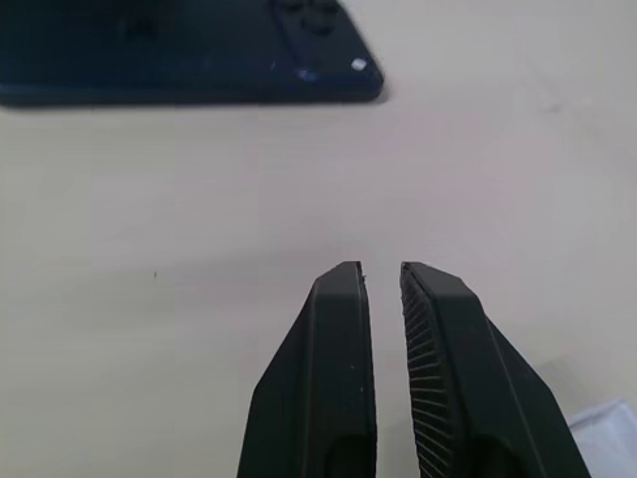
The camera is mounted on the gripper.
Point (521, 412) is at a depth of 0.061 meters.
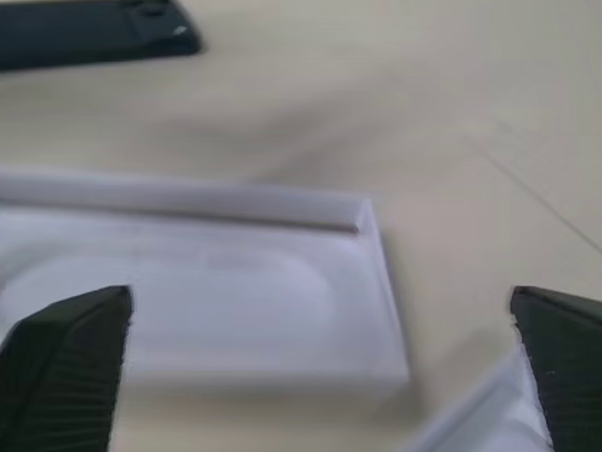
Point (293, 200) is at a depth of 0.256 meters.
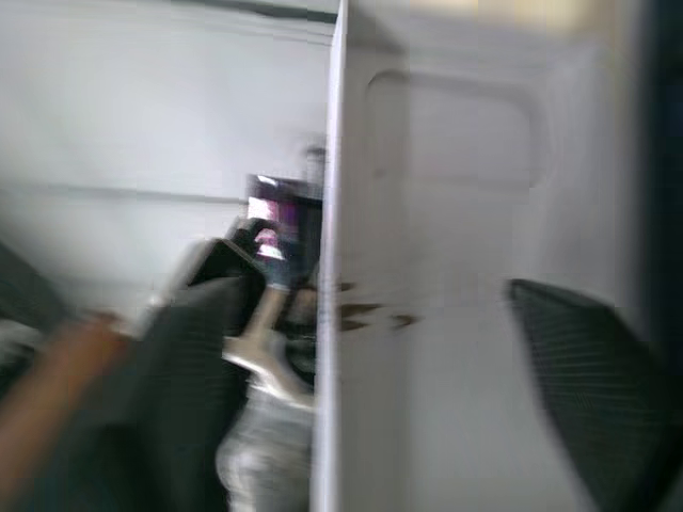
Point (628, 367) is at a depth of 0.066 meters.
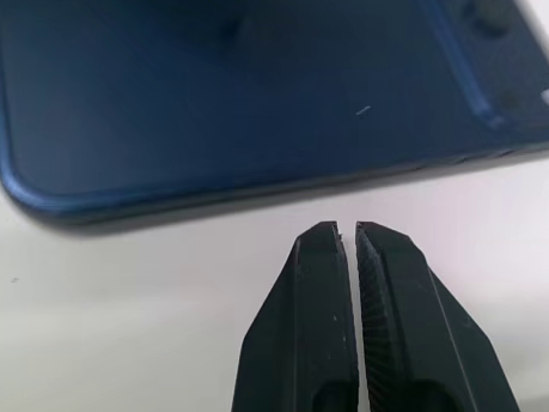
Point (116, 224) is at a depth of 0.094 meters.
